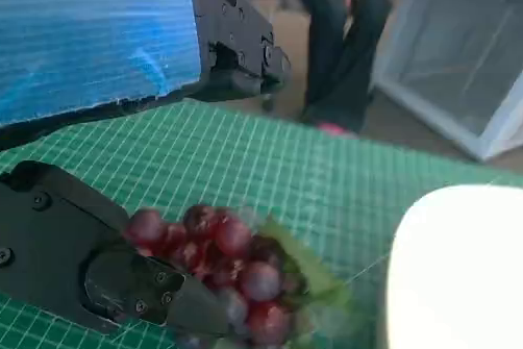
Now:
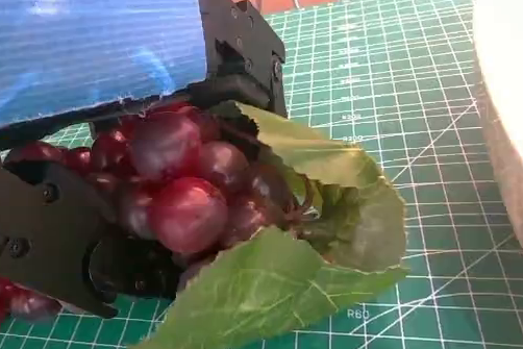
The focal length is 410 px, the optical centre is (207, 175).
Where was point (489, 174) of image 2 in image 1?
[376, 313]
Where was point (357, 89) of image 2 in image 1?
[315, 217]
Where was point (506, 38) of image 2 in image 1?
[406, 261]
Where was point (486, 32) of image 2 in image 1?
[397, 256]
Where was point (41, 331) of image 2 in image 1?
[70, 344]
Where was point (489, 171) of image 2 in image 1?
[376, 311]
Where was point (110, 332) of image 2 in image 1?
out of view
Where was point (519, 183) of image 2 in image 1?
out of view
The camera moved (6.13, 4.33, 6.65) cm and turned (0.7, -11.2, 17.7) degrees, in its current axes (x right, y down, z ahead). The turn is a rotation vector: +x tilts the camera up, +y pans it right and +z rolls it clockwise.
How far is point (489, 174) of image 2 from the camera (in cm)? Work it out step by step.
Same point in image 1: (376, 313)
Lens distortion: small
Corrected for the turn = (376, 313) rotated by (-0.7, 11.2, -17.7) degrees = (520, 257)
Disparity in y = 257 - 174 = 83 px
Pixels from centre = 257 - 175 = 82 px
Depth = (focal length * move down - pixels from centre * move ahead) / disparity = (410 * 4.33 - 82 * 6.65) / 83 = (1775.3 - 545.3) / 83 = 1230 / 83 = 14.8 cm
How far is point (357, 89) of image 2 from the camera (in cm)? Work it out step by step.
Same point in image 1: (315, 217)
Lens distortion: small
Corrected for the turn = (315, 217) rotated by (-0.7, 11.2, -17.7) degrees = (415, 175)
Disparity in y = 175 - 89 = 86 px
Pixels from centre = 175 - 175 = 0 px
Depth = (focal length * move down - pixels from centre * move ahead) / disparity = (410 * 4.33 - 0 * 6.65) / 86 = (1775.3 - 0) / 86 = 1775.3 / 86 = 20.6 cm
